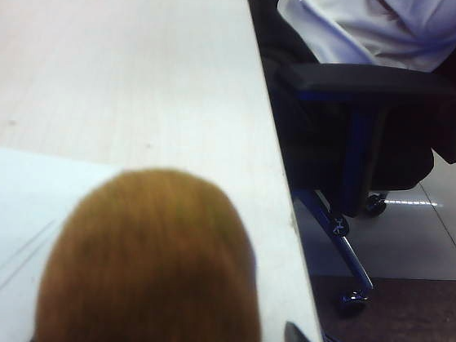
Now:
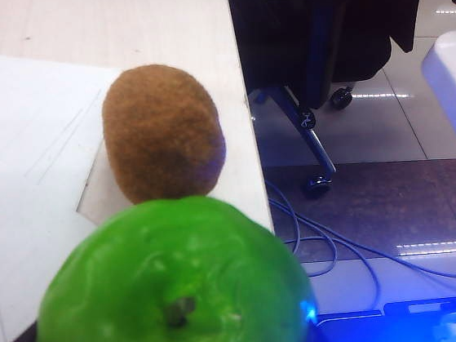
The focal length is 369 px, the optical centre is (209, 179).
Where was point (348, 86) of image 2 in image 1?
[383, 193]
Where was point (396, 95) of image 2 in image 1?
[432, 203]
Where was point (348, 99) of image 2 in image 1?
[382, 206]
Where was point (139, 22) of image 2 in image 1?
[156, 112]
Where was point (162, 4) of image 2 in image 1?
[188, 94]
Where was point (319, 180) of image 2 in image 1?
[353, 296]
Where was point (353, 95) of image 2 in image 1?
[386, 202]
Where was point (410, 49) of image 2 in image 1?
[455, 160]
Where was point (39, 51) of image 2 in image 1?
[21, 139]
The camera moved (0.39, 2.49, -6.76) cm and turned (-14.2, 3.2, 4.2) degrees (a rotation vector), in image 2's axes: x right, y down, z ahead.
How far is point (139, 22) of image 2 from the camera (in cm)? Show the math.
Match in image 1: (156, 112)
Lens distortion: small
Corrected for the turn = (156, 112) rotated by (14.2, -3.2, -4.2) degrees = (121, 15)
Disparity in x = 121 - 139 = -18 px
Pixels from centre = 121 - 209 = -88 px
Depth = (focal length · move right - pixels from centre · move ahead) / disparity = (369 · 0.39 - (-88) · (-6.76)) / (-18) = (143.91 - 594.88) / (-18) = -450.97 / (-18) = 25.1 cm
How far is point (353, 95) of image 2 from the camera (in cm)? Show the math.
Match in image 1: (386, 202)
Lens distortion: small
Corrected for the turn = (386, 202) rotated by (14.2, -3.2, -4.2) degrees = (362, 98)
Disparity in x = 362 - 353 = 9 px, too small to triangulate
Depth ≈ 128.6 cm
